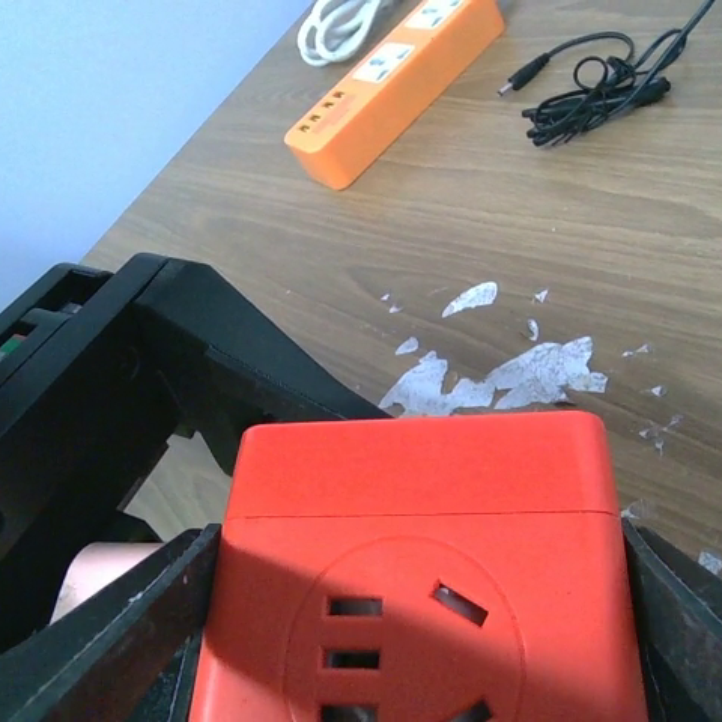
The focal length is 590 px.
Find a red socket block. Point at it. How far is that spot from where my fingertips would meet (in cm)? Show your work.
Where the fingertips would meet: pixel (416, 565), depth ≈ 9.6 cm
Red socket block: pixel (421, 570), depth ≈ 8.1 cm
Ahead = object depth − fingertip depth = 8.1 − 9.6 = -1.5 cm
Right of the fingertips ≈ 0.1 cm
Down from the fingertips ≈ -0.4 cm
Distance = √(ahead² + right² + down²) = √((-1.5)² + 0.1² + (-0.4)²) = 1.6 cm
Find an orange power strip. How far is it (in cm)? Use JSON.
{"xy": [402, 75], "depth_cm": 35.3}
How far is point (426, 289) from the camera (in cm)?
28.1
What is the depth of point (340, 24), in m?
0.468
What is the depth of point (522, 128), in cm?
31.3
